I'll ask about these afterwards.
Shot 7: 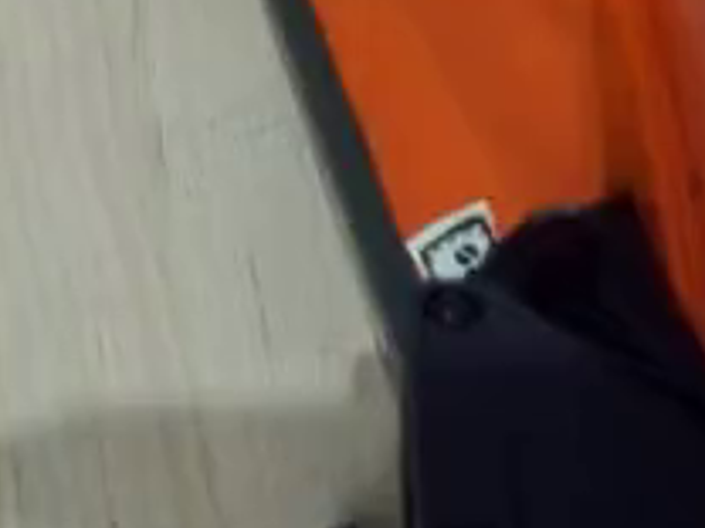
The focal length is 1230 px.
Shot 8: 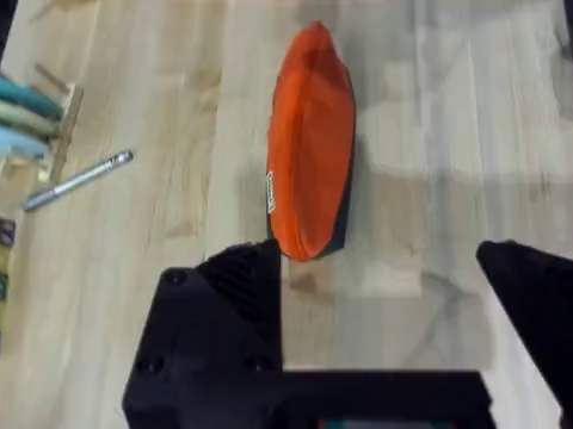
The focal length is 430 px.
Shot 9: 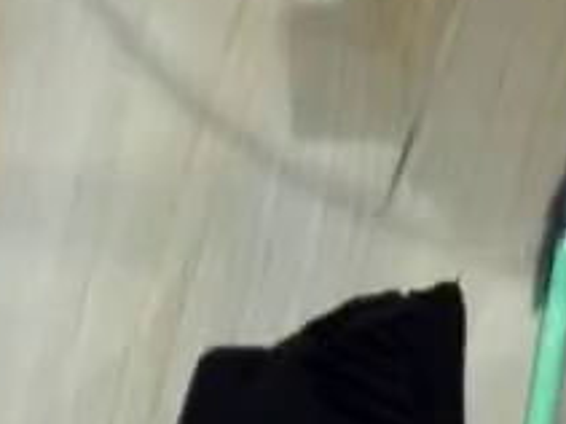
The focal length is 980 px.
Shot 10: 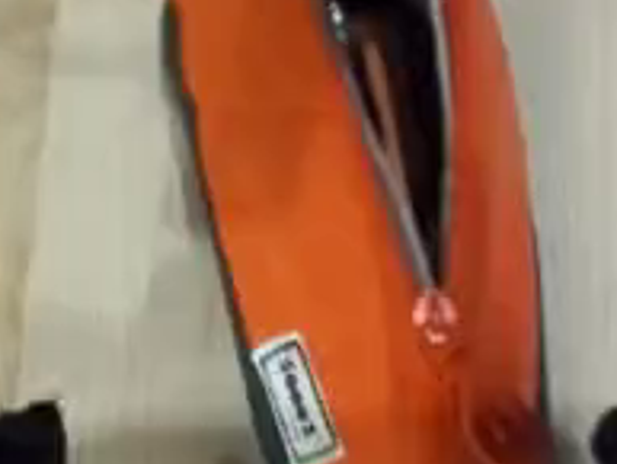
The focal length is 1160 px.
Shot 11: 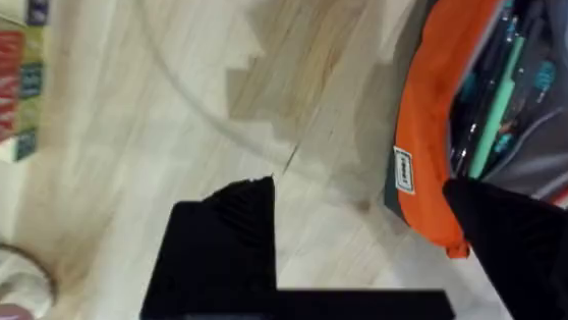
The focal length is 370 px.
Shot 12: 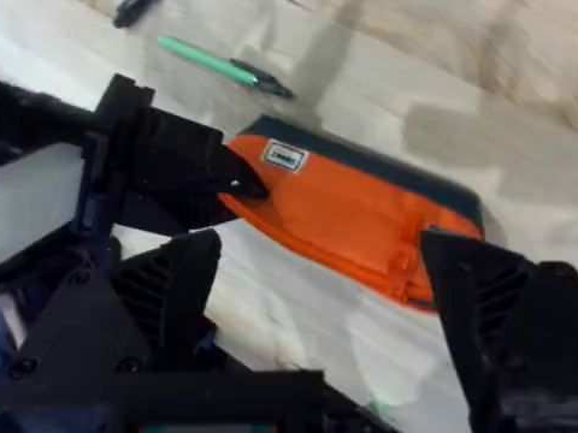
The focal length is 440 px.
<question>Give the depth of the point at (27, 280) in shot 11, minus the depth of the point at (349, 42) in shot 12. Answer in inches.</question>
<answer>2.4</answer>
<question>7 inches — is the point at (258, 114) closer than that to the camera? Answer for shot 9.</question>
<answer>No.</answer>
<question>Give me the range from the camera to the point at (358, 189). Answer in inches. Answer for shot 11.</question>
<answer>13.8</answer>
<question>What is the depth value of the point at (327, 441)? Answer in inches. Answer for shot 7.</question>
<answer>10.5</answer>
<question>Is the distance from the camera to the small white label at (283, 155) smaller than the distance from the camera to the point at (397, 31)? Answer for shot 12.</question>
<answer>No.</answer>
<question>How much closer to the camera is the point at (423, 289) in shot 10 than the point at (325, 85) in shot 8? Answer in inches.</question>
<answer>4.8</answer>
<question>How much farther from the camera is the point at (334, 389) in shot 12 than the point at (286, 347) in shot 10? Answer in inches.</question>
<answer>7.9</answer>
